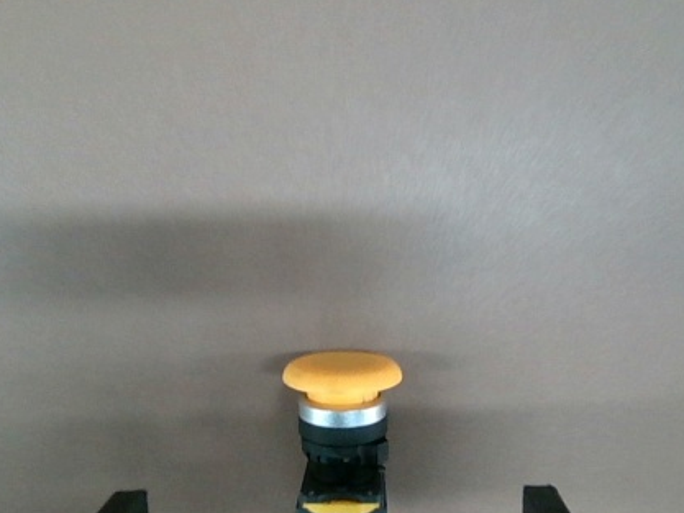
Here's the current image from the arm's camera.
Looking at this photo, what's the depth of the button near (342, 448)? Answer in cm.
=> 19.7
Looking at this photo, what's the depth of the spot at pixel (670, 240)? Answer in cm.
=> 21.8
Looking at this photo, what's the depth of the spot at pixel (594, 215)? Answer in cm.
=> 21.8
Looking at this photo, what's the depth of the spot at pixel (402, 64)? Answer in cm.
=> 21.6
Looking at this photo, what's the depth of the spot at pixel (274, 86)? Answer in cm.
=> 21.8
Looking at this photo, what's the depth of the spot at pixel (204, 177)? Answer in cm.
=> 22.1
